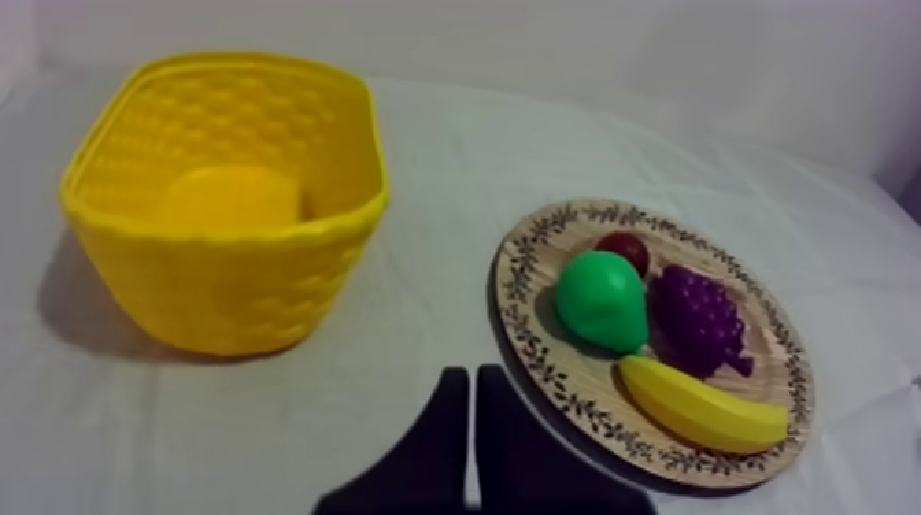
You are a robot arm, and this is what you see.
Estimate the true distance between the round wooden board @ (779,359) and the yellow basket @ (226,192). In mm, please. It comes to 524 mm.
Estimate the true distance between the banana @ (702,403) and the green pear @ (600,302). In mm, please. It comes to 103 mm.
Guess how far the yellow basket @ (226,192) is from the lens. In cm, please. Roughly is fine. Depth: 42 cm.
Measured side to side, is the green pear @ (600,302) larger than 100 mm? No
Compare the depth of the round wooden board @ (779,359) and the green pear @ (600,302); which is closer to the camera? The green pear, it seems.
